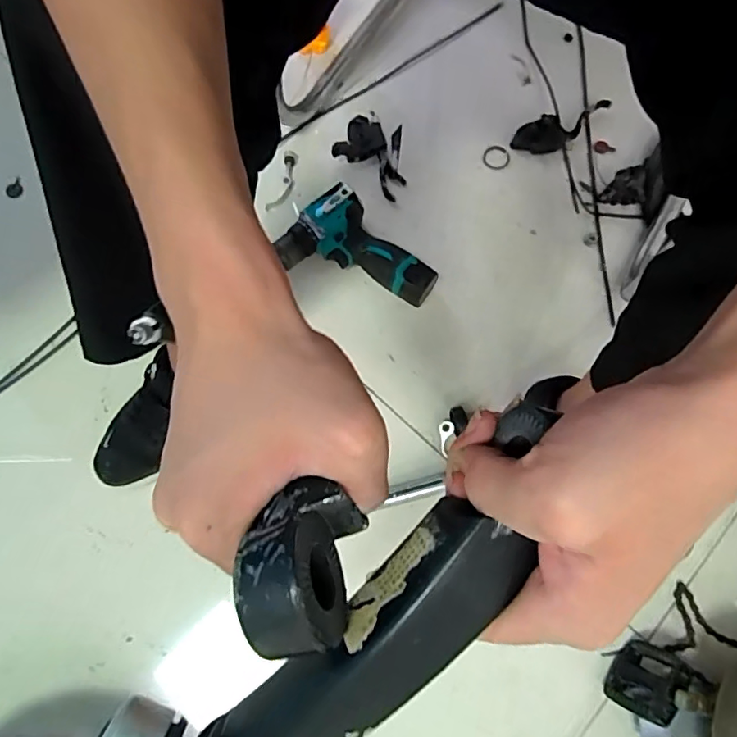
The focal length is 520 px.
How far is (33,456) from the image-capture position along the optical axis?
2.131 feet

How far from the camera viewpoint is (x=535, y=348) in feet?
2.312

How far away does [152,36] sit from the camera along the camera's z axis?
176mm

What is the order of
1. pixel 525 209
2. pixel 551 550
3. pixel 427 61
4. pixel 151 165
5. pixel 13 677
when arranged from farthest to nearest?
pixel 427 61 → pixel 525 209 → pixel 13 677 → pixel 151 165 → pixel 551 550

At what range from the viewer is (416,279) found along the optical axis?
0.675 metres

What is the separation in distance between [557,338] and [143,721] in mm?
649

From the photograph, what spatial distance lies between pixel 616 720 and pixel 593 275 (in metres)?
0.544

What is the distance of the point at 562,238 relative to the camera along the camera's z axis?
29.50 inches

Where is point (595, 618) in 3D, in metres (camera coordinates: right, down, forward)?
(0.065, 0.072, 0.149)

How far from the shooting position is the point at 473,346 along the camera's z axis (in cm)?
70.5

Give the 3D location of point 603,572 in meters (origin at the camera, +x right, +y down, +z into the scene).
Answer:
(0.065, 0.056, 0.143)

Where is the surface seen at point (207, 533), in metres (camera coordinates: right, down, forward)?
(-0.052, 0.053, 0.167)

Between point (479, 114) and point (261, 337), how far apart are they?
2.547 feet

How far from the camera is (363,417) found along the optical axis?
16.8 cm

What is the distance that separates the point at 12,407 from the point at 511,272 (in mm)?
689

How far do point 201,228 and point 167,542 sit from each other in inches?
21.69

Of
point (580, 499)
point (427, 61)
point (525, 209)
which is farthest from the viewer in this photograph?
point (427, 61)

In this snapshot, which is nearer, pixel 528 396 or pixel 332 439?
pixel 332 439

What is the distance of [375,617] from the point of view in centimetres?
16.7

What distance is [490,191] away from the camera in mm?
787

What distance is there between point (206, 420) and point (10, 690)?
24.21 inches

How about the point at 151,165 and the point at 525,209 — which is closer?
the point at 151,165

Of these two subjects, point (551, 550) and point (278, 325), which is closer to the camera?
point (551, 550)
